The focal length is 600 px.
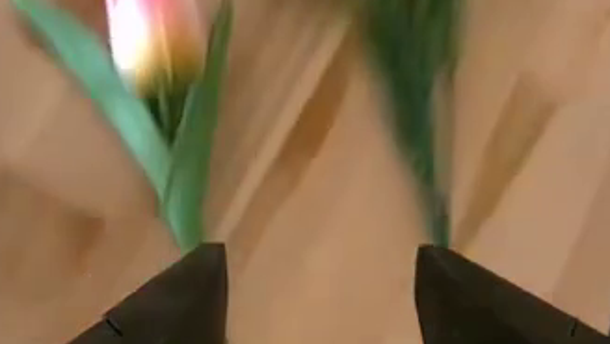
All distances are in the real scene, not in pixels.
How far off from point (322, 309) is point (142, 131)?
0.355 ft

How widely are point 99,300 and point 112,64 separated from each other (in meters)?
0.085

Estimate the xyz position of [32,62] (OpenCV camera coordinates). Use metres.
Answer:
(-0.094, -0.038, 0.201)

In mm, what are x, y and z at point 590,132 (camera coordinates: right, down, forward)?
(150, -21, 325)

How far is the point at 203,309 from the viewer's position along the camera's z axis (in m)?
0.081

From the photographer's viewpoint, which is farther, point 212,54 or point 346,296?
point 346,296

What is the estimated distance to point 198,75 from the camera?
0.693 ft

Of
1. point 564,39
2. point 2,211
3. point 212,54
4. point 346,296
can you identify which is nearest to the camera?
point 2,211

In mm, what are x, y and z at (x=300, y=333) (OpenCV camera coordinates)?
(-2, 68, 254)

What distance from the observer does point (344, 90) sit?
0.257m

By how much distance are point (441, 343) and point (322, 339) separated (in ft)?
0.559

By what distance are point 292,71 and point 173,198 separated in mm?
71

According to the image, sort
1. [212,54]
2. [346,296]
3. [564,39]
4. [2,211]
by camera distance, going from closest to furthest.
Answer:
[2,211] → [212,54] → [346,296] → [564,39]

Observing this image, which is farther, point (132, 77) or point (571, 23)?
point (571, 23)

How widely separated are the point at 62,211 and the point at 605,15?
0.942 ft

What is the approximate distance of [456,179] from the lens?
28.6 cm

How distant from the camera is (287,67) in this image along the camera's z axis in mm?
244

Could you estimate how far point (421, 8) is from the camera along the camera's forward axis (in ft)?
0.873

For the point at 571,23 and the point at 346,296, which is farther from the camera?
the point at 571,23

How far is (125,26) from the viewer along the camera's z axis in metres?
0.195

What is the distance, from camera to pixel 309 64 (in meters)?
0.249

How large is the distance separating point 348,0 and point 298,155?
0.225 ft

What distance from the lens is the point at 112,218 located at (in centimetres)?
21.6
